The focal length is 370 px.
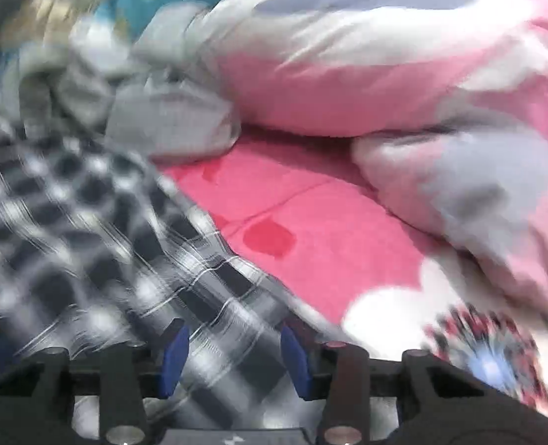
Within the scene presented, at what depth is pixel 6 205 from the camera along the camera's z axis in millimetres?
278

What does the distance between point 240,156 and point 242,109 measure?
0.081 meters

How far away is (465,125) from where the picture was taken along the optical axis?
330mm

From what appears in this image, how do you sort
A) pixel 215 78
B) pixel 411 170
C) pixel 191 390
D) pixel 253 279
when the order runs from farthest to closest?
pixel 215 78 → pixel 411 170 → pixel 253 279 → pixel 191 390

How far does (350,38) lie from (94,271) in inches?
12.92

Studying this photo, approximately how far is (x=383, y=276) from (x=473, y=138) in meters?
0.161

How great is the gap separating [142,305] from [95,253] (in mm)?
60

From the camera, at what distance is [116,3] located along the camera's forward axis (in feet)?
1.736

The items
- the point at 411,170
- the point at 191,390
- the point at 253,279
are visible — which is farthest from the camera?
the point at 411,170

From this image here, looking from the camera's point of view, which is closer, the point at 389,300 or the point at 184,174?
the point at 389,300

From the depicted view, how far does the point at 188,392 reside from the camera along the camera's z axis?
0.180 metres

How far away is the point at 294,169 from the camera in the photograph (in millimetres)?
406

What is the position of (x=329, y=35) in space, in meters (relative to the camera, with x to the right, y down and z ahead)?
(0.062, -0.198, 0.355)

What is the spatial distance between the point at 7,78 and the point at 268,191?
38.3 cm

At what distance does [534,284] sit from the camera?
255mm

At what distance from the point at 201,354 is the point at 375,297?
0.449 feet

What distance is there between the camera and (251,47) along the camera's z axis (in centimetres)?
39.1

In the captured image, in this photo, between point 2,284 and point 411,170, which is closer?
point 2,284

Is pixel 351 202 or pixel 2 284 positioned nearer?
pixel 2 284

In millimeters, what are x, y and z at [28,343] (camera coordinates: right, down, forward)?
(-142, 70, 172)

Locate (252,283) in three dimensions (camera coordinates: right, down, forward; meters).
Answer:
(-0.014, 0.042, 0.256)

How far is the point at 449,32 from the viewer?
12.41 inches

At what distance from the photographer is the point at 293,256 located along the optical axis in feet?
0.974
